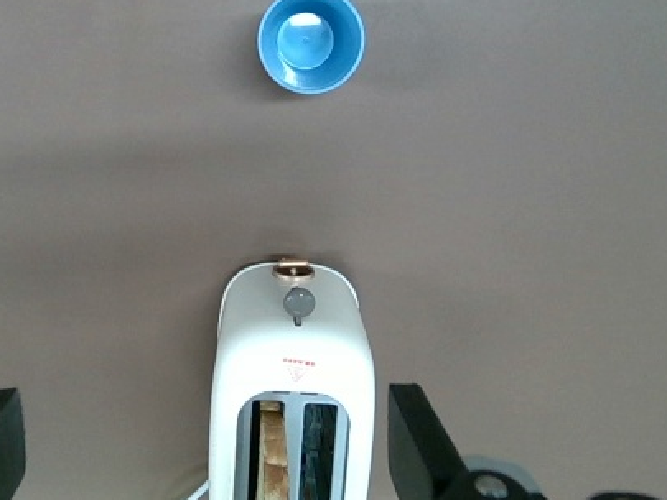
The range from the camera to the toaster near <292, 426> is 51.7 centimetres.
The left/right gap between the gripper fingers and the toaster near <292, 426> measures 5.0 centimetres to the right.
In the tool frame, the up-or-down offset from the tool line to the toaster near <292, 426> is 19.2 centimetres down.
